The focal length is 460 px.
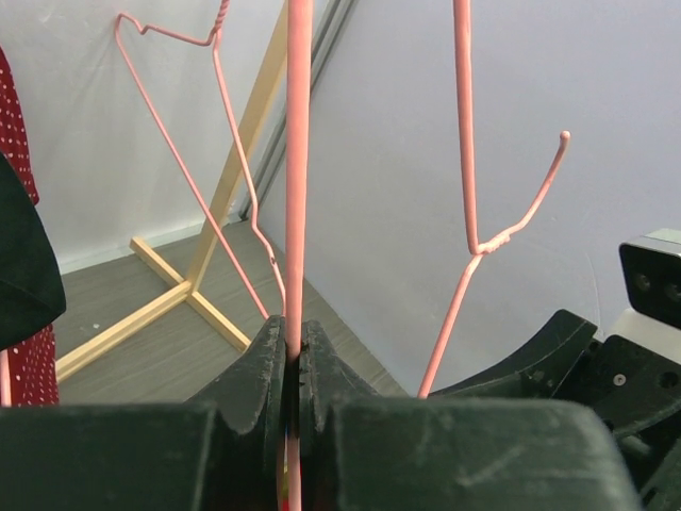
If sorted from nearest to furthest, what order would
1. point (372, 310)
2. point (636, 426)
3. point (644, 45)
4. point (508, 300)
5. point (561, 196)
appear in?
point (636, 426) → point (644, 45) → point (561, 196) → point (508, 300) → point (372, 310)

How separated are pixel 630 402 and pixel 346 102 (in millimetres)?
667

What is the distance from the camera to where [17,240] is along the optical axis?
20.8 centimetres

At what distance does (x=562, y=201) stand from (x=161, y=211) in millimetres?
623

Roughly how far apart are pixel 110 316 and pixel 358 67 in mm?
550

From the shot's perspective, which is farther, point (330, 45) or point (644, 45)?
point (330, 45)

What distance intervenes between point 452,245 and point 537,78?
259 mm

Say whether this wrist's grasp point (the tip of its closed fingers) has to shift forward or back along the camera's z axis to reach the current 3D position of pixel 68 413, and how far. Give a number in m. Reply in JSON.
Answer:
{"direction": "back", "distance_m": 0.116}

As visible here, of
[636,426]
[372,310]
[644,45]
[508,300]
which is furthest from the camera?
[372,310]

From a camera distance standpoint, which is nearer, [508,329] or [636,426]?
[636,426]

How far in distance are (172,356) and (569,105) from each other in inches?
24.98

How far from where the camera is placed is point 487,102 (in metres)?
0.650

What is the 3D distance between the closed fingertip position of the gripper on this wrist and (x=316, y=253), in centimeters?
76.3

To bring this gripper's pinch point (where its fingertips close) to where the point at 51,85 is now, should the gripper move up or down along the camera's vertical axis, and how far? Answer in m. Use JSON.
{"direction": "up", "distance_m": 0.208}

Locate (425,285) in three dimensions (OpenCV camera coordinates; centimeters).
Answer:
(14.0, 5.1, 78.9)

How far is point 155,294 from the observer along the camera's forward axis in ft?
2.370

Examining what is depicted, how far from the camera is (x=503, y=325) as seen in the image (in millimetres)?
728

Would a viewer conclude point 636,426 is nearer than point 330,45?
Yes

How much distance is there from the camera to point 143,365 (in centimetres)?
63.3

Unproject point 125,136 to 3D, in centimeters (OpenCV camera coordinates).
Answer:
(-29.8, -16.4, 60.8)

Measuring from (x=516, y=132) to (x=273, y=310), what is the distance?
0.477 metres

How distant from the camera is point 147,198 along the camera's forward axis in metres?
0.730

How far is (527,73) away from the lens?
613mm

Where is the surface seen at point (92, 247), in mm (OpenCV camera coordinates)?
(-405, -13, 712)

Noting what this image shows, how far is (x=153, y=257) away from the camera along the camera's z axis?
2.439 feet

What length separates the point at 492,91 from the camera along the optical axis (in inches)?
25.29

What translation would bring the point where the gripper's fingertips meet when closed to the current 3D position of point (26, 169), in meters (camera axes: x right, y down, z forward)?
(-0.285, -0.101, 0.264)
